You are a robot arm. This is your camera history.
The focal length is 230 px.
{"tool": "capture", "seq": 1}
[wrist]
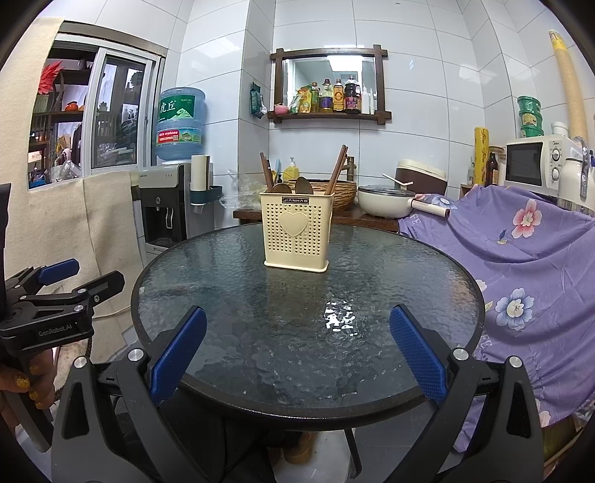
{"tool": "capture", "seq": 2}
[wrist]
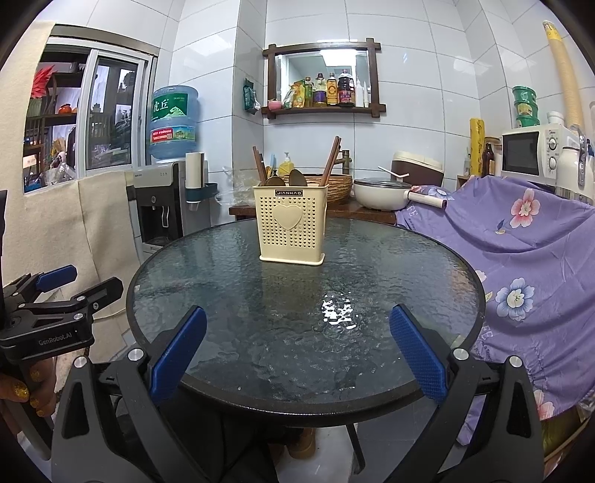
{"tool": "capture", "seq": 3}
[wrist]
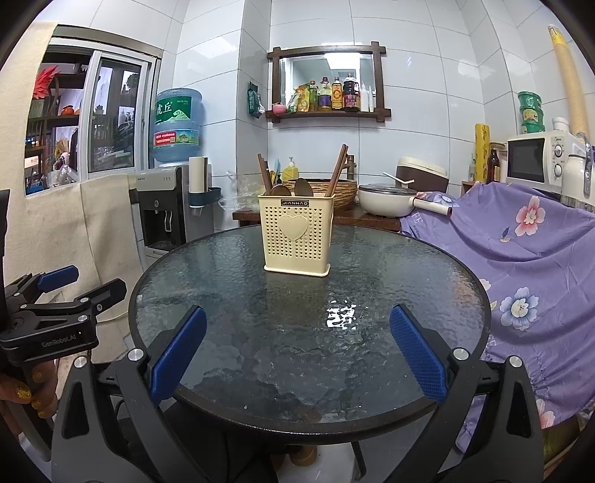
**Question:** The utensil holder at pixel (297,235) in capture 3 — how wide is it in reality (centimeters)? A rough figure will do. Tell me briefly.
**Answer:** Close to 14 cm.

